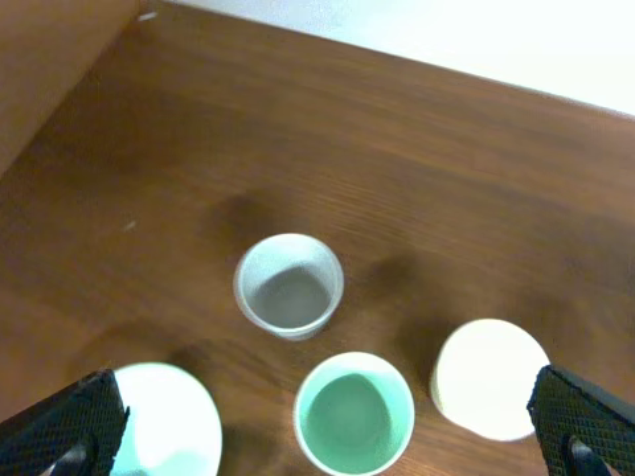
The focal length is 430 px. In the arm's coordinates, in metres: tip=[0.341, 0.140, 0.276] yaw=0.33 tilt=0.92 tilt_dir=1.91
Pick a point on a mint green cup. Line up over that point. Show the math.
Mint green cup: pixel (352, 411)
Going straight down, the gripper lands at: (332, 437)
Error right in the image ≈ 0.015 m
Error up in the image ≈ 0.020 m
Image right, in the arm's axes = (cos(yaw), sin(yaw)) = (cos(0.33), sin(0.33)) = (0.946, 0.324)
Image up, in the arm's axes = (-sin(yaw), cos(yaw)) = (-0.324, 0.946)
Move = error right * image right + error up * image up = 0.015 * (0.946, 0.324) + 0.020 * (-0.324, 0.946) = (0.008, 0.024) m
New position = tip + move = (0.341, 0.140) + (0.008, 0.024) = (0.349, 0.164) m
Distance to move = sqrt(0.008^2 + 0.024^2) = 0.025 m
Already lined up (within 0.02 m)? 0.025 >= 0.02, so no
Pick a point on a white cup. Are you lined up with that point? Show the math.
White cup: pixel (491, 361)
Going straight down, the gripper lands at: (332, 437)
Error right in the image ≈ 0.109 m
Error up in the image ≈ 0.046 m
Image right, in the arm's axes = (cos(yaw), sin(yaw)) = (cos(0.33), sin(0.33)) = (0.946, 0.324)
Image up, in the arm's axes = (-sin(yaw), cos(yaw)) = (-0.324, 0.946)
Move = error right * image right + error up * image up = 0.109 * (0.946, 0.324) + 0.046 * (-0.324, 0.946) = (0.088, 0.079) m
New position = tip + move = (0.341, 0.140) + (0.088, 0.079) = (0.429, 0.219) m
Distance to move = sqrt(0.088^2 + 0.079^2) = 0.118 m
Lined up (within 0.02 m)? 0.118 >= 0.02, so no
